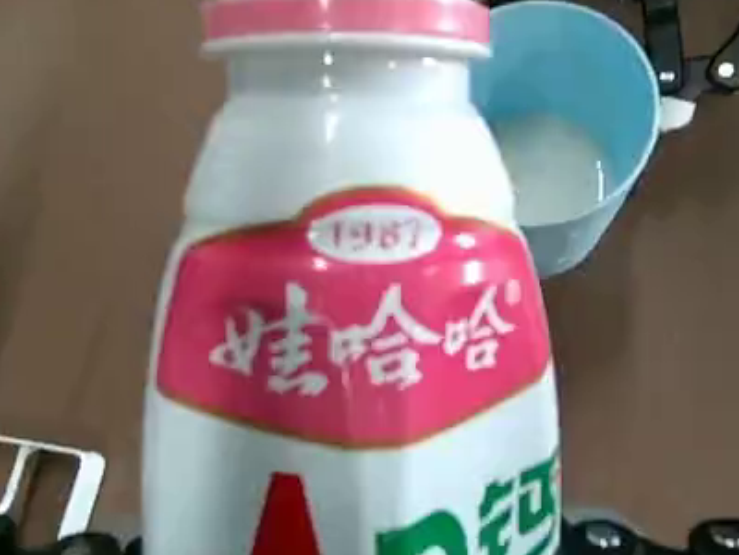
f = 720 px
On the wrist cam picture, the bottle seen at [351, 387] is away from where the fingers aim, vertically, by 42mm up.
